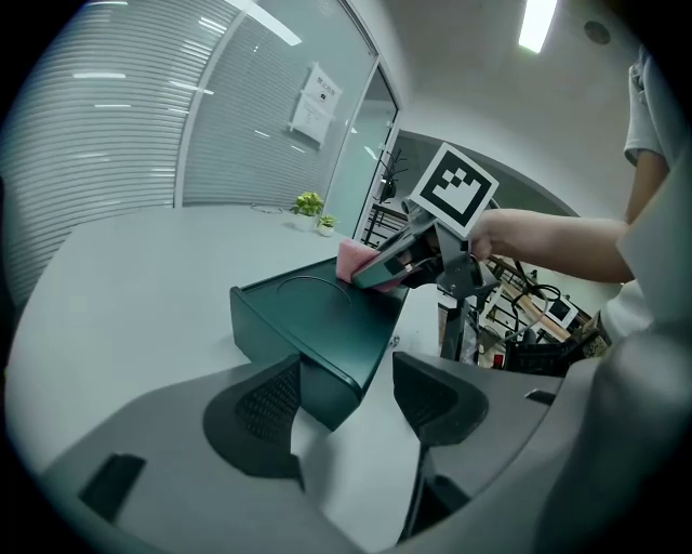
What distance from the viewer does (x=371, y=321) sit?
6.21 inches

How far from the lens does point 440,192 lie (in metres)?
0.120

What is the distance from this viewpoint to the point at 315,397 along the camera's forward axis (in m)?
0.105

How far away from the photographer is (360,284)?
207 millimetres

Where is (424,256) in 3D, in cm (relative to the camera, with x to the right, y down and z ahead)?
(8.5, -2.0, 16.8)

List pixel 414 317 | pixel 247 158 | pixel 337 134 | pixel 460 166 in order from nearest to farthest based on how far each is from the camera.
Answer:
pixel 460 166
pixel 414 317
pixel 247 158
pixel 337 134

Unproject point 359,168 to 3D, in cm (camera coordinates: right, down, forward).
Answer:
(14.0, -113.1, 154.4)

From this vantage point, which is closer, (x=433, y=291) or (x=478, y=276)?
(x=478, y=276)

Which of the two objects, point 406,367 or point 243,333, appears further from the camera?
point 243,333

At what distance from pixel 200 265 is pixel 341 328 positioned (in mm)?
287

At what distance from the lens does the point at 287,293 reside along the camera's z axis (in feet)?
0.521

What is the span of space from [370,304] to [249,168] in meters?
0.898

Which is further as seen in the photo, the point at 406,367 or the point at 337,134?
the point at 337,134

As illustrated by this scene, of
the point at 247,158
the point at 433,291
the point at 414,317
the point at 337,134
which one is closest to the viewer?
the point at 414,317

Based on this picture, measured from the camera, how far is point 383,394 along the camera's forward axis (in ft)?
0.505

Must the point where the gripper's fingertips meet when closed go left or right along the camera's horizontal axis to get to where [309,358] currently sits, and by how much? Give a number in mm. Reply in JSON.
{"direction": "left", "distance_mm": 31}

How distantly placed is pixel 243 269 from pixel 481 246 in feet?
1.184

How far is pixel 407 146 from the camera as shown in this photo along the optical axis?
2203mm

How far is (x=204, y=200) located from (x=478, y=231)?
36.49 inches

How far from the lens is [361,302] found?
18.4cm

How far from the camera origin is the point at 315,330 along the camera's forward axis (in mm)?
128

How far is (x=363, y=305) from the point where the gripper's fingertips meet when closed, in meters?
0.072

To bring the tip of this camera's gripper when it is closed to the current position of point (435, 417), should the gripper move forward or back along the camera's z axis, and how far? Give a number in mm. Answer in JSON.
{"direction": "back", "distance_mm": 60}

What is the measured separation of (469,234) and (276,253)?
0.376 metres

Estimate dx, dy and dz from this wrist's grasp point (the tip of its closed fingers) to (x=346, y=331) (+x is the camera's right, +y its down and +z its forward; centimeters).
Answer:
(-0.8, -0.4, 2.7)

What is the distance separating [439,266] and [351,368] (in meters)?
0.152

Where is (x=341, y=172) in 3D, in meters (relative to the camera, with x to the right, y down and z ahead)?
(-0.043, -0.855, 1.230)
